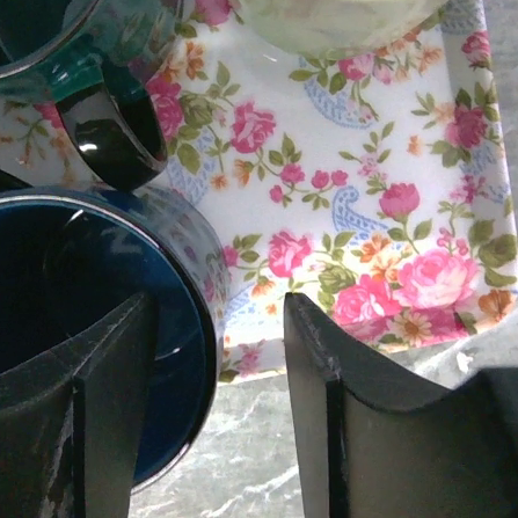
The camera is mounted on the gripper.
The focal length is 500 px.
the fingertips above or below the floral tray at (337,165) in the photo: Below
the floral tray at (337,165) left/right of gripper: Right
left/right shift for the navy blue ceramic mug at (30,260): Left: 2.8 inches
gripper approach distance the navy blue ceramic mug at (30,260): 1.1 inches
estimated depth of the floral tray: 8.0 inches
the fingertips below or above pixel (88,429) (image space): Above
